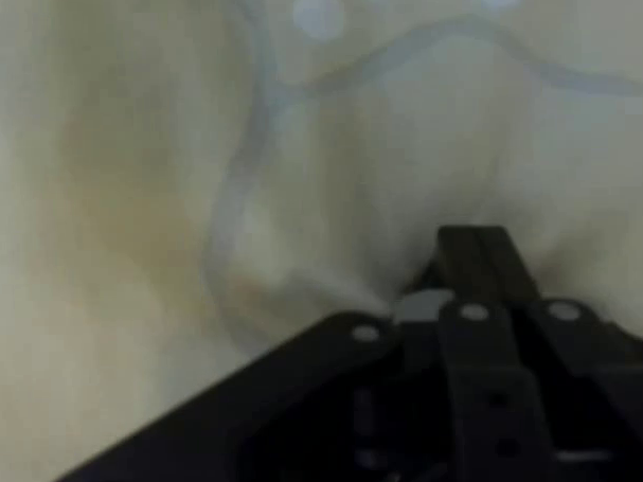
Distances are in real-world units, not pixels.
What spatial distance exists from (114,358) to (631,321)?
4.25 inches

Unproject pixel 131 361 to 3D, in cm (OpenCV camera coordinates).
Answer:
(-3.4, 2.2, 14.1)

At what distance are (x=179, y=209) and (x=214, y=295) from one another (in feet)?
0.057

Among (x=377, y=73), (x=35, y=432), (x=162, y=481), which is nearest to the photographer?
(x=162, y=481)

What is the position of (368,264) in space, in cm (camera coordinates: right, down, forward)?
(0.9, 0.4, 15.4)

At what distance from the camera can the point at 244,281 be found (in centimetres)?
14.7

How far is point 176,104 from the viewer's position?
14.7 cm

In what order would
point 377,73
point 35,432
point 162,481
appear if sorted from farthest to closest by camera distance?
1. point 377,73
2. point 35,432
3. point 162,481

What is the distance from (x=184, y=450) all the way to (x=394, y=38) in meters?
0.098

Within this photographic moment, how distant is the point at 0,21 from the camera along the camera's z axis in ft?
0.457

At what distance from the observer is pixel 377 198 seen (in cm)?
15.5

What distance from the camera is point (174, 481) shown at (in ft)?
0.298

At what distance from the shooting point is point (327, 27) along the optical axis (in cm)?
15.6

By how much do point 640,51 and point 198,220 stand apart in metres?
0.107

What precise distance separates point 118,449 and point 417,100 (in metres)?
0.095

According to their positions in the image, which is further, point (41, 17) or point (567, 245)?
point (567, 245)

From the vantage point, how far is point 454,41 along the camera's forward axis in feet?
0.533

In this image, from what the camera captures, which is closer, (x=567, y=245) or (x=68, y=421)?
(x=68, y=421)

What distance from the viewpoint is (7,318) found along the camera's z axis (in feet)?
0.448

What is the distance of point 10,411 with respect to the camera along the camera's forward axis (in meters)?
0.136

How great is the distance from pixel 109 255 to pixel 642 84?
121 millimetres

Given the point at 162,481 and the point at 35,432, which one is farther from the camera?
the point at 35,432

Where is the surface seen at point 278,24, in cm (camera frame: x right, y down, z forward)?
(-0.9, -4.3, 15.3)
